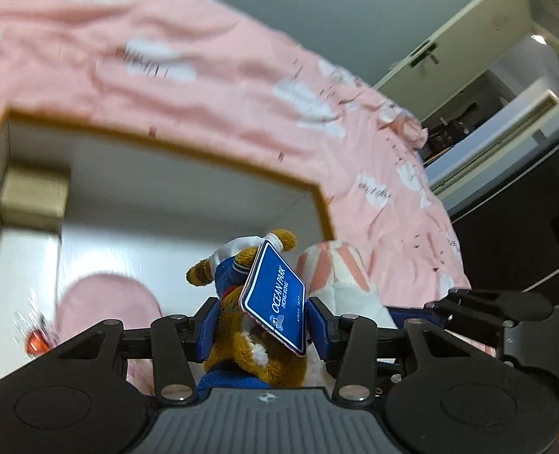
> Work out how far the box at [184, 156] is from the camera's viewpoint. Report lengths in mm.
Depth: 229 mm.
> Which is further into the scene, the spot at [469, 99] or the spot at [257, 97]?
Probably the spot at [469, 99].
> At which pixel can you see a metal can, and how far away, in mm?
I can't find the metal can in this picture.
